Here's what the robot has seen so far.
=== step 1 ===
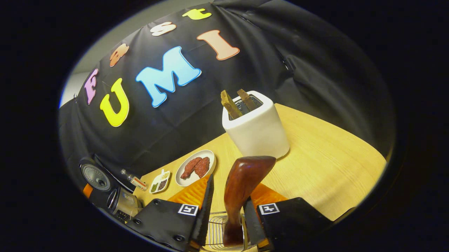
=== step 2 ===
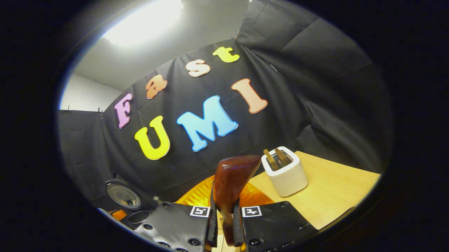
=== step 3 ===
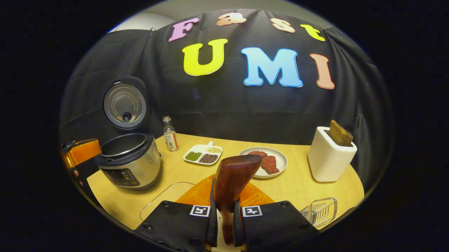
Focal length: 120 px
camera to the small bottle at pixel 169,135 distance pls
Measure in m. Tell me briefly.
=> Depth: 0.481 m.
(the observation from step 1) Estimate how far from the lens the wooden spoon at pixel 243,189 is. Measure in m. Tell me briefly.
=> 0.074 m or so.
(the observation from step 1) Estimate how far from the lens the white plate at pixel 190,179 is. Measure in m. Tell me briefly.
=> It's 0.350 m away.
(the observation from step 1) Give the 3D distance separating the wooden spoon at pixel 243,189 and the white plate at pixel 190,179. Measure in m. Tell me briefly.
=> That's roughly 0.345 m.
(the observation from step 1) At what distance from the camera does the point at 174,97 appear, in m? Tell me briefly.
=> I'd say 0.530 m.
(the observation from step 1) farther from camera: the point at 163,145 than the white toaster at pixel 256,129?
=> Yes
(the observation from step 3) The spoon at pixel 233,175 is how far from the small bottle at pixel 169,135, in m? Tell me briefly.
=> The distance is about 0.492 m.
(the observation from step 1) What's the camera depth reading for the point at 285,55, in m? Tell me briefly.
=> 0.455 m, roughly.
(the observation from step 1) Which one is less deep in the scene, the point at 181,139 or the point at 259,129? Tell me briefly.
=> The point at 259,129 is closest.
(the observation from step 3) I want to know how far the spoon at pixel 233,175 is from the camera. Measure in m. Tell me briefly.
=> Around 0.068 m.
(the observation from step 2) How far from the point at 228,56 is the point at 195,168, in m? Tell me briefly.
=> ~1.075 m
